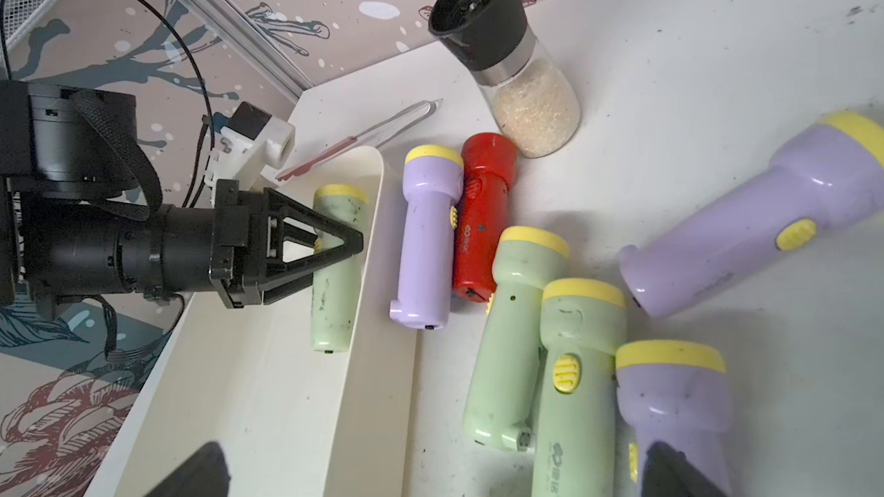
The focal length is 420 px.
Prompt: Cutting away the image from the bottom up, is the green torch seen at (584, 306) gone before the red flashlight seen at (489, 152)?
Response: Yes.

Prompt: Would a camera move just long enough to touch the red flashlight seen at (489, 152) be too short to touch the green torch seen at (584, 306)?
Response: No.

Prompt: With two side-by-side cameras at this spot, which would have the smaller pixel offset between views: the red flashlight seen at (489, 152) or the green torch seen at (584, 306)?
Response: The red flashlight.

